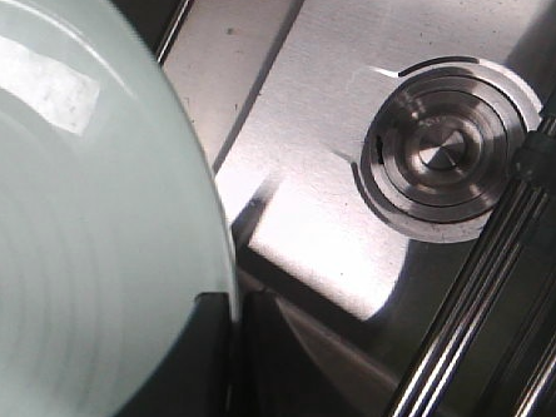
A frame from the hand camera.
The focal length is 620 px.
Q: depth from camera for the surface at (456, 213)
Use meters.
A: Close to 0.449 m.
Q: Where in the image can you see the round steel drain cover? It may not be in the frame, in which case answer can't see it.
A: (445, 158)
